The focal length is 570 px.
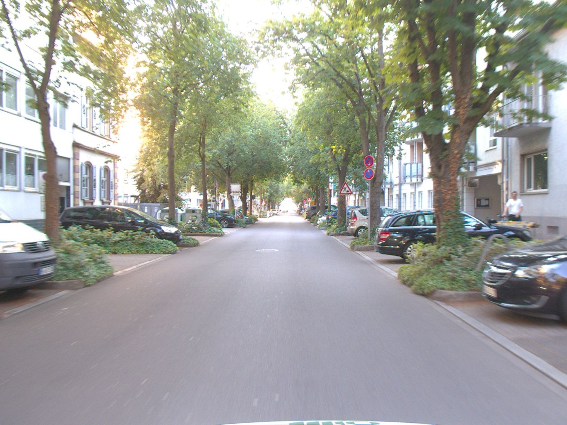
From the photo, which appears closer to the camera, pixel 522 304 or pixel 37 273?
pixel 522 304

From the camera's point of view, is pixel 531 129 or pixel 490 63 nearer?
pixel 490 63

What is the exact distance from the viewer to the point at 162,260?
59.1 feet

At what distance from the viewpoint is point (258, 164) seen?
2351 inches

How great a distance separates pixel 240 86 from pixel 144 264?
340 inches

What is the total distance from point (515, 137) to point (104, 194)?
73.5 ft

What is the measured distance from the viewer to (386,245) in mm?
16129

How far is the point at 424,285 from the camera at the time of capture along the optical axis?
33.7 feet

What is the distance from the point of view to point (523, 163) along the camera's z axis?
22323 mm

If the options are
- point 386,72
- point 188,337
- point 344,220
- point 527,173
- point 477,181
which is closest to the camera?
point 188,337

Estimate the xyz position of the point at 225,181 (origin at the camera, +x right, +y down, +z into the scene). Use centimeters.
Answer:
(-558, -289, 5531)

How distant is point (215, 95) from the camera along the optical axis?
2696 centimetres

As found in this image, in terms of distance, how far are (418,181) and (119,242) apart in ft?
80.4

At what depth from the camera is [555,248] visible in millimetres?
7515

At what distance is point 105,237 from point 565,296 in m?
16.0

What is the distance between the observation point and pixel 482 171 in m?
26.8

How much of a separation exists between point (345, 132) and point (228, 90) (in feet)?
38.5

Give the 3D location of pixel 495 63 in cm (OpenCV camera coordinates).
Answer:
(366, -246, 977)

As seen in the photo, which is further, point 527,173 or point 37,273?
point 527,173

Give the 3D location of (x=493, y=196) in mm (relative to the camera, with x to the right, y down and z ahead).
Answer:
(10981, -811, 29518)

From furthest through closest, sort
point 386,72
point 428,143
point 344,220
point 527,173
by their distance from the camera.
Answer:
point 344,220 → point 527,173 → point 386,72 → point 428,143

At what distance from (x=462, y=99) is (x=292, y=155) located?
36.0 meters

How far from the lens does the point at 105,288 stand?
11.4m
